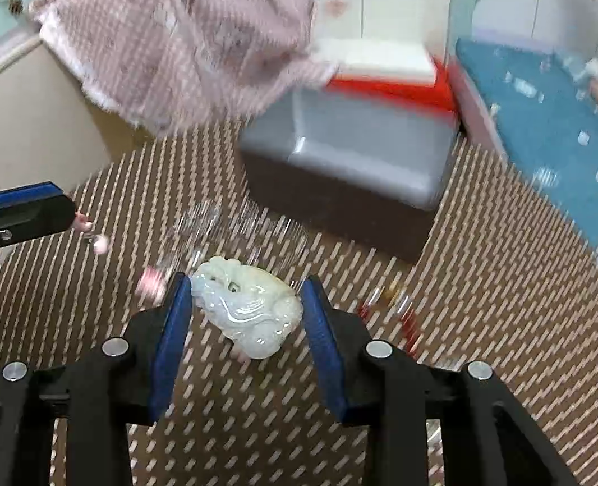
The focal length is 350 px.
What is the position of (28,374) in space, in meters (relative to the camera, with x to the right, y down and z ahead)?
(-0.061, 0.034, 0.059)

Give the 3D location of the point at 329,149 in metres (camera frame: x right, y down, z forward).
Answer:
(0.029, -0.085, 0.312)

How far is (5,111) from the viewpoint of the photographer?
597mm

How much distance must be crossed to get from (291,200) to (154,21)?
0.673 m

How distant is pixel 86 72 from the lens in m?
0.745

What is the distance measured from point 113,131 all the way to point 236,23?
54.3 cm

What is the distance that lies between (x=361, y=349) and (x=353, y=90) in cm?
121.2

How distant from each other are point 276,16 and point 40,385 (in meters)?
1.163

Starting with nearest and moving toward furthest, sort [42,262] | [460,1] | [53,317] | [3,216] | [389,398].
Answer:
1. [389,398]
2. [3,216]
3. [53,317]
4. [42,262]
5. [460,1]

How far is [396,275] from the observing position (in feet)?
0.784

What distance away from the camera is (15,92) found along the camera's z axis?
24.03 inches

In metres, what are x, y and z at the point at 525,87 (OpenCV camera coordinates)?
(0.830, -0.499, 0.940)

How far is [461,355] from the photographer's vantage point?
0.200 metres

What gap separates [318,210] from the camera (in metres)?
0.242

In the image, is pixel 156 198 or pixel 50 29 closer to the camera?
pixel 156 198

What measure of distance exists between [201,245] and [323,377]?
0.194m

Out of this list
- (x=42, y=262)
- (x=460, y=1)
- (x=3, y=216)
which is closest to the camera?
(x=3, y=216)

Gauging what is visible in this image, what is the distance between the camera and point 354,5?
3.834 ft

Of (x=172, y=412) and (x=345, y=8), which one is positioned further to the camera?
(x=345, y=8)

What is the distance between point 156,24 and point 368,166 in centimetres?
65.4

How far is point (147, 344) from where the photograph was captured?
3.21 inches

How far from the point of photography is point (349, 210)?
227 millimetres
